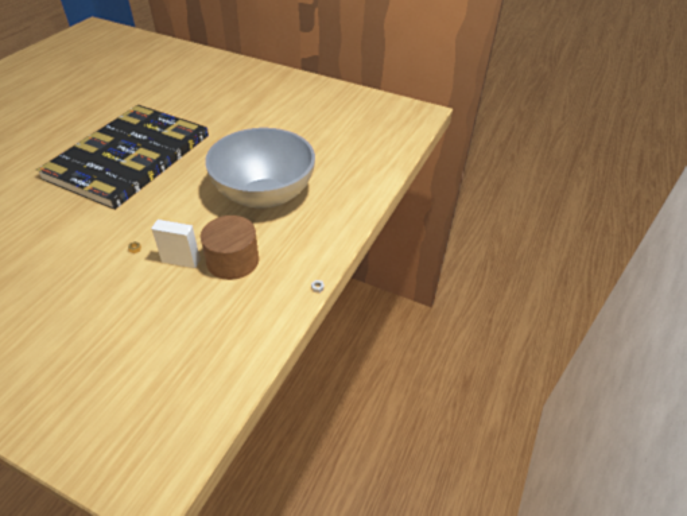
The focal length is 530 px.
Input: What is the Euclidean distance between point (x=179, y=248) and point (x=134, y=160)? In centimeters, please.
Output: 21.0 centimeters
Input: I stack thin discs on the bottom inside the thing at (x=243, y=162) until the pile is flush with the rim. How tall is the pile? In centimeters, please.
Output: 5.5 centimeters
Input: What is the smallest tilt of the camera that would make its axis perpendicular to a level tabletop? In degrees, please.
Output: 44 deg
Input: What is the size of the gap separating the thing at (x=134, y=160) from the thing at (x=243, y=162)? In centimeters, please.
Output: 8.7 centimeters
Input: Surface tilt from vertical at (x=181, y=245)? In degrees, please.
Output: 0 deg
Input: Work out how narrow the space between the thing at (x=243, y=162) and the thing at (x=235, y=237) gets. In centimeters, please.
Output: 2.9 centimeters
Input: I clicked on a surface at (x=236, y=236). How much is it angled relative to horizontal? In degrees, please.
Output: 0 deg
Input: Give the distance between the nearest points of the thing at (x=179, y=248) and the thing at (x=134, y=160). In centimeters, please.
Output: 11.3 centimeters
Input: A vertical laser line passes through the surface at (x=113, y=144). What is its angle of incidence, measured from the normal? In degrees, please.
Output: 0 deg
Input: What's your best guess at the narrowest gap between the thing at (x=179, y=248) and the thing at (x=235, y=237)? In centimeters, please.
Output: 0.8 centimeters
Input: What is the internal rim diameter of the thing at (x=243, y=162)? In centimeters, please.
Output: 12.8 centimeters
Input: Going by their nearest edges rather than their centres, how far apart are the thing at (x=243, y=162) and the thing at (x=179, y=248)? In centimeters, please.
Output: 7.0 centimeters
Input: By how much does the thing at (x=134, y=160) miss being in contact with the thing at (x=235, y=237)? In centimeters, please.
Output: 15.3 centimeters
